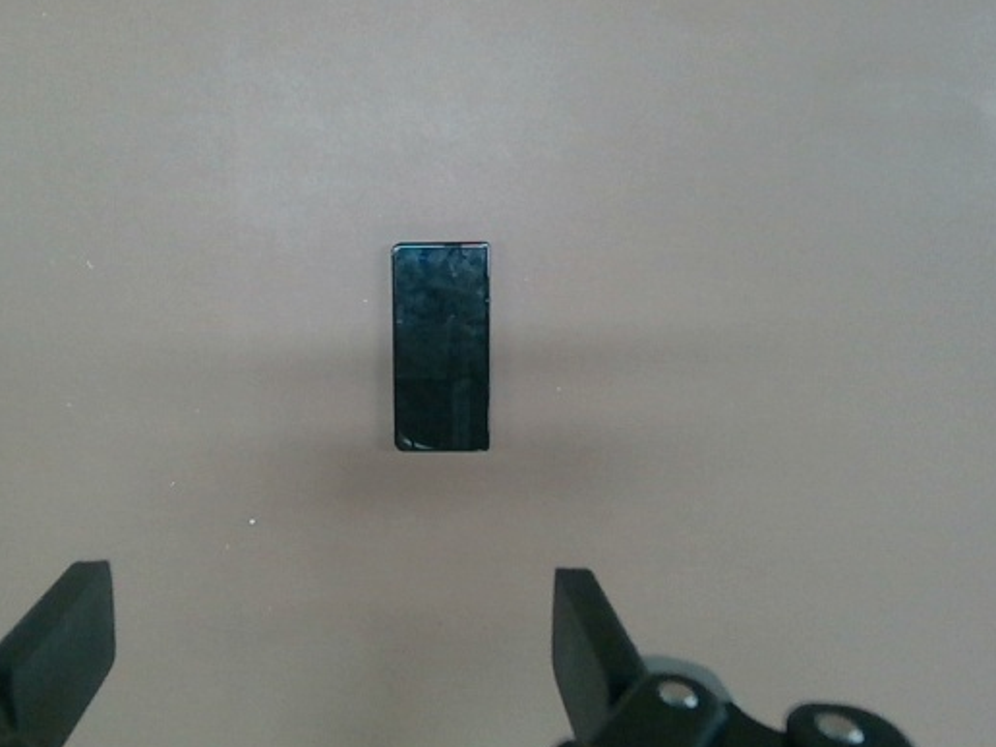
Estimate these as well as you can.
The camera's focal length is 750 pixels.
(1) How far does the phone at (438, 275) sit to either side of the jaws?
Solution: right 0.050 metres
(2) Please tell me how far I should go up or down in the tool frame to center on the phone at (438, 275).
Solution: up 0.041 metres
(3) How far is the phone at (438, 275) beyond where the jaws currently end, along the gripper axis?
Solution: 0.400 metres
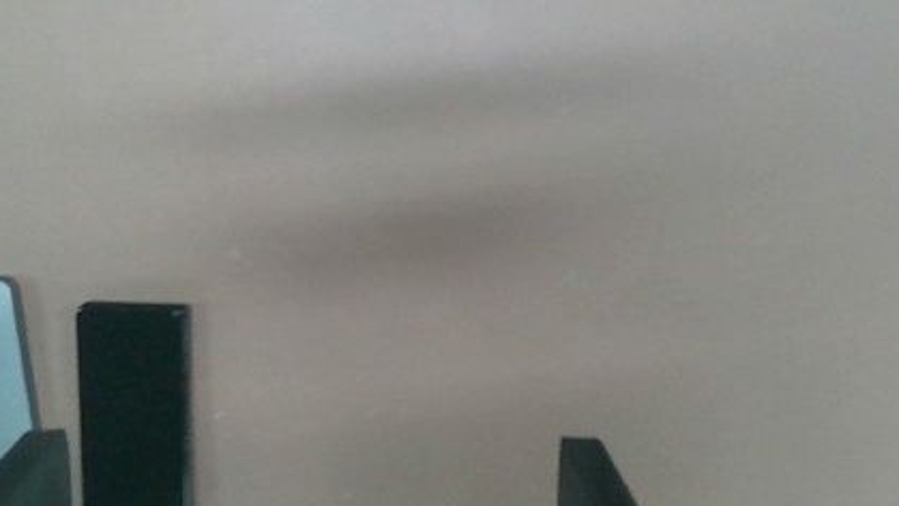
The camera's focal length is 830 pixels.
(4) How far does the black phone at (131, 344) sit to either side of the jaws?
Solution: left 0.142 metres
(5) How far is the black phone at (131, 344) beyond where the jaws currently end, along the gripper axis?
Solution: 0.354 metres
